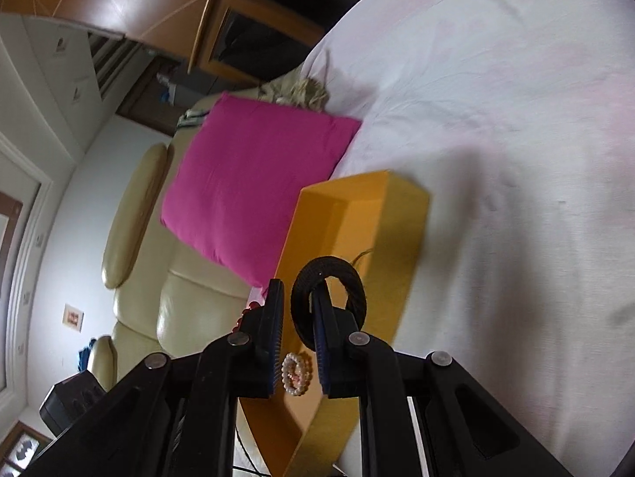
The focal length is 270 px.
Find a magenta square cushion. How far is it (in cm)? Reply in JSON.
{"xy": [229, 202], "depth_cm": 50.5}
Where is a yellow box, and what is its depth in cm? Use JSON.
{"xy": [361, 218], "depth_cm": 34.9}
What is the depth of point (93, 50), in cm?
231.0
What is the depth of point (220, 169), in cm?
52.5
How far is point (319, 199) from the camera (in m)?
0.413
